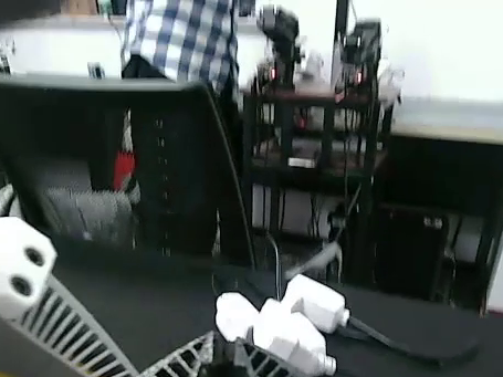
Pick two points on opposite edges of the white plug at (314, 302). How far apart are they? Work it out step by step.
True span: about 6.1 cm
Endpoints: (287, 285), (347, 323)
Span in the image = sqrt((347 - 287)^2 + (323 - 285)^2) = 71 px
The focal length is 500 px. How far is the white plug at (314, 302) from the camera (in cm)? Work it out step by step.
Distance = focal length * true span / span in the image = 500 * 6.1 / 71 = 43.0 cm
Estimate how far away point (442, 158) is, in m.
1.410
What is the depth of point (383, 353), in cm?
39.2
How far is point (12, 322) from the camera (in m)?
0.114
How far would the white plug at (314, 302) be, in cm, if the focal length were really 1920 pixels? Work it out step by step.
Distance = focal length * true span / span in the image = 1920 * 6.1 / 71 = 165.0 cm
